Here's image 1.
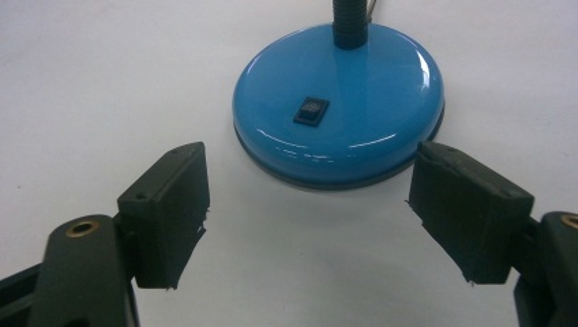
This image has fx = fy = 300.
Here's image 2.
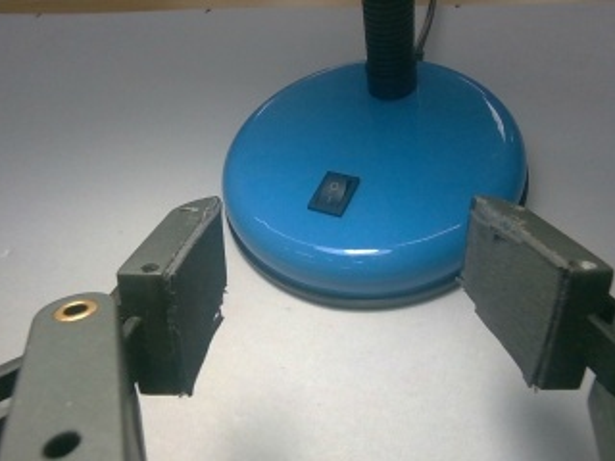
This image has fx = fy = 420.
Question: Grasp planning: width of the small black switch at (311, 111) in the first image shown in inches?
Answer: 0.5 in

